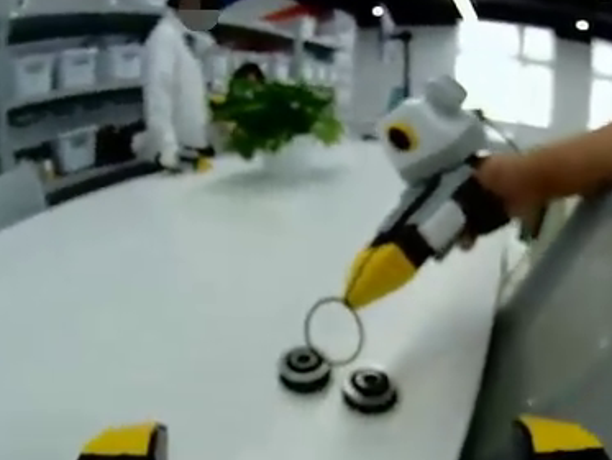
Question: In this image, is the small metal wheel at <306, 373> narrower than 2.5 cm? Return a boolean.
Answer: false

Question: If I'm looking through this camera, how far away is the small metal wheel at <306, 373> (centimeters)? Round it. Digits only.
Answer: 27

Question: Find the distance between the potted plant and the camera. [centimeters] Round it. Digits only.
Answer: 83

